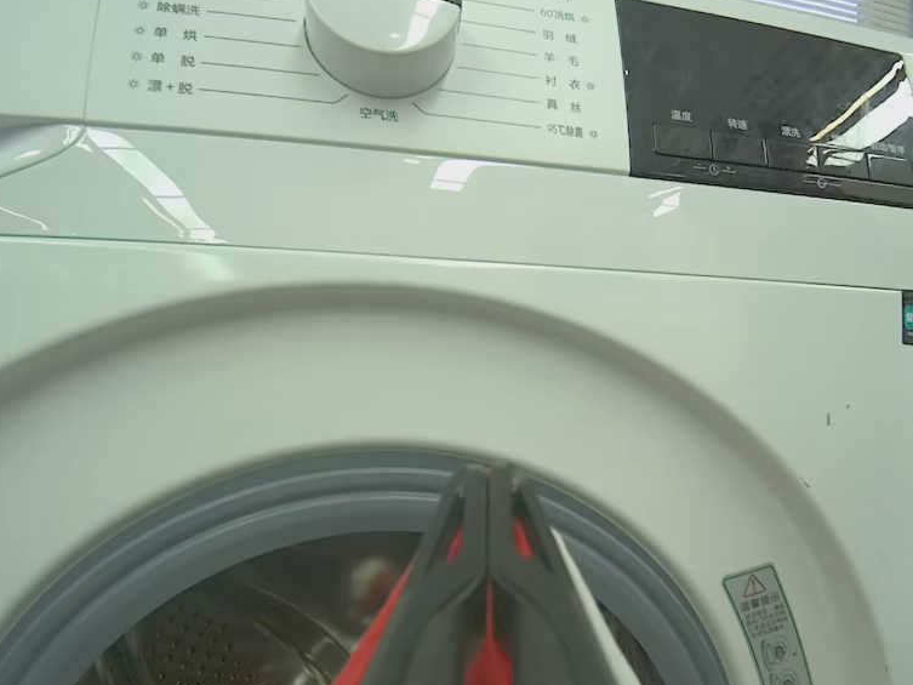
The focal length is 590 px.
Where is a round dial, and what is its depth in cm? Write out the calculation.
Position in the image: (382, 22)
Opposite edges: (304, 26), (460, 26)
Span in the image = 460 - 304 = 156 px
Real span ≈ 5.2 cm
Depth = focal length * real span / span in the image = 590 * 5.2 / 156 = 19.7 cm
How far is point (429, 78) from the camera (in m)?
0.205
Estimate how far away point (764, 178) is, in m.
0.239
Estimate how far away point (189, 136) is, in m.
0.190
